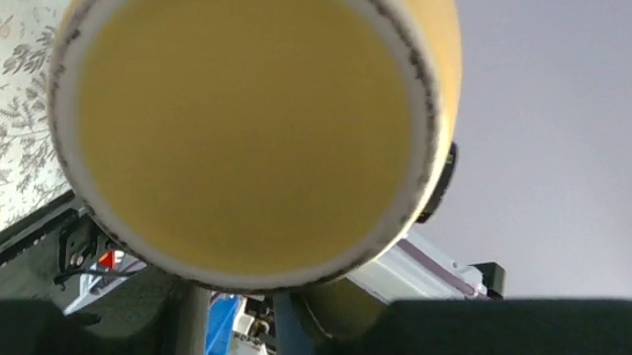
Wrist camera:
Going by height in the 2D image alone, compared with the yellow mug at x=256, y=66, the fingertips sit lower.
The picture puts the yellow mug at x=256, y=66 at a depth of 0.066 metres.
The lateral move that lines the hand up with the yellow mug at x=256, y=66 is 0.003 metres to the right.
